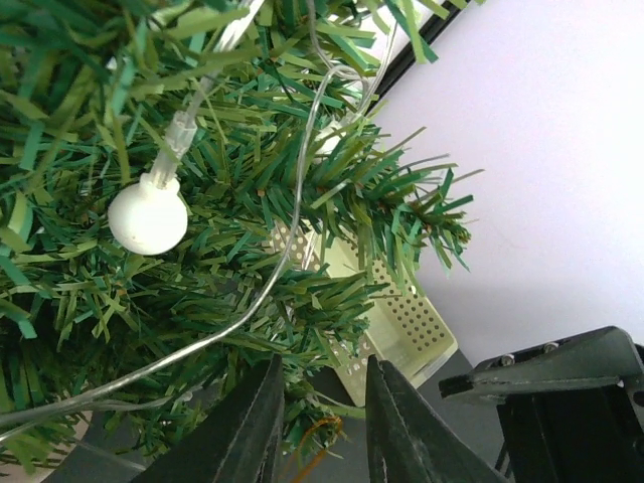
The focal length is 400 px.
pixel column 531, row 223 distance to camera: 0.76 m
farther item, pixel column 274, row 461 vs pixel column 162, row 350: pixel column 162, row 350
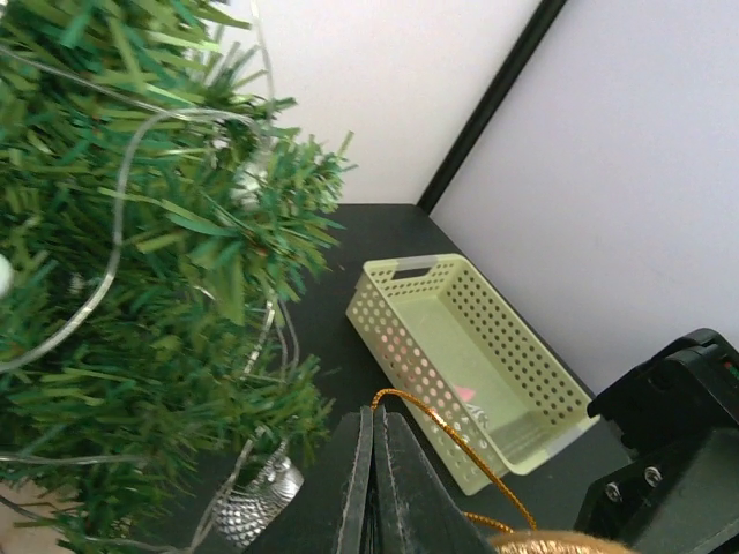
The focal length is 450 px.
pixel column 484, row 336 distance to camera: 0.68 m
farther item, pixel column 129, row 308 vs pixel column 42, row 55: pixel column 129, row 308
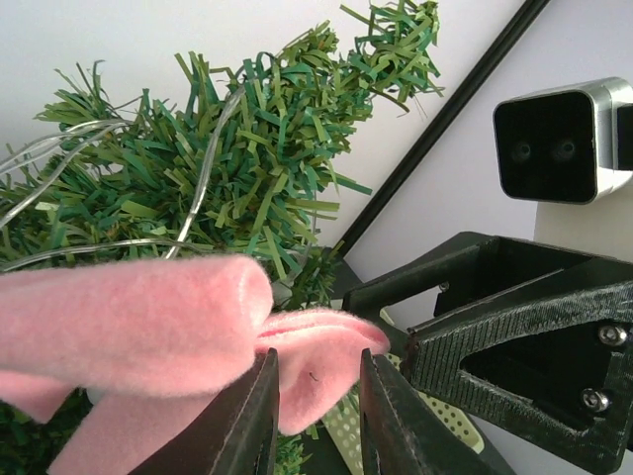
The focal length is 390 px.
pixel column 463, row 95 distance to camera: 0.85 m
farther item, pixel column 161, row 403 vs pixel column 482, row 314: pixel column 482, row 314
